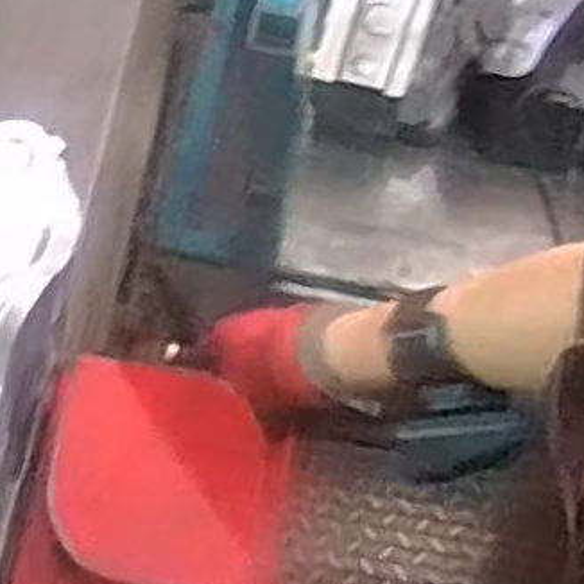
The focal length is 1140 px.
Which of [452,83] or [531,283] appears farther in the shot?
[452,83]

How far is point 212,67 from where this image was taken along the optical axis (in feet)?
3.962

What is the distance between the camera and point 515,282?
1.912 feet

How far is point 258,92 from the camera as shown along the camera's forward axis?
122.4 cm

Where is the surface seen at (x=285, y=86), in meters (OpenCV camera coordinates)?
(-0.006, -0.221, 1.221)

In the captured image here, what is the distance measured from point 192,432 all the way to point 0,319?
131mm

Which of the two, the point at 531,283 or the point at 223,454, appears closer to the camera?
the point at 531,283

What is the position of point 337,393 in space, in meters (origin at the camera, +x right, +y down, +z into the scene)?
(0.024, 0.054, 0.632)

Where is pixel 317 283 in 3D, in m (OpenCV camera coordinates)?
(0.027, -0.010, 1.225)

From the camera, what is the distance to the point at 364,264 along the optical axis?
1239 mm

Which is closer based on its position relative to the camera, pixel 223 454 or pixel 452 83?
pixel 223 454

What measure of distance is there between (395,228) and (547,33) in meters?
0.260

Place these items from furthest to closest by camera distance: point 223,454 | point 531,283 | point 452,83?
point 452,83
point 223,454
point 531,283

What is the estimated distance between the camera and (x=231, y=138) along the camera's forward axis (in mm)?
1228

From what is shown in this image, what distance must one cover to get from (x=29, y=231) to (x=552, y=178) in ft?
2.556

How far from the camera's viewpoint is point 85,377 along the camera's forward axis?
65.3 cm

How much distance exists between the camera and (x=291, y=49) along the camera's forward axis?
1.207 m

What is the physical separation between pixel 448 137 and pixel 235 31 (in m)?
0.263

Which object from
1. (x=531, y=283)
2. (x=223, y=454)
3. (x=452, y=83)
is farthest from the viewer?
(x=452, y=83)

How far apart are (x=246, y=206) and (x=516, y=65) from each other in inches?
12.46

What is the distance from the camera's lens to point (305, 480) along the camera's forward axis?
0.904 meters

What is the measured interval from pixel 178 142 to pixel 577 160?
429 mm

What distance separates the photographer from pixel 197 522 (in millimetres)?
641
